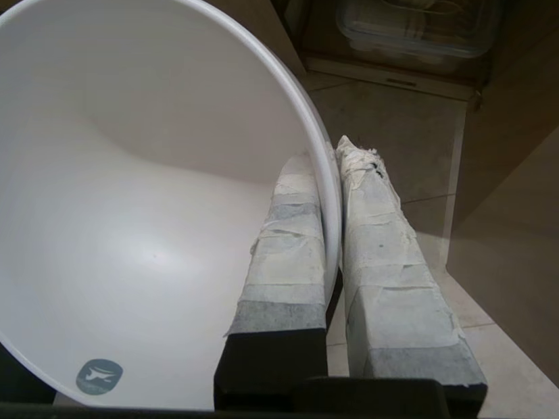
Hey, how wide's the small grey sticker at <99, 377>, in metres?
0.012 meters.

Please tell me the depth of the white bowl at <116, 209> as seen from the camera. (Unit: metres)
0.168 meters.

Could you estimate how far the small grey sticker at <99, 377> is from the camera, in metres?
0.137 meters.

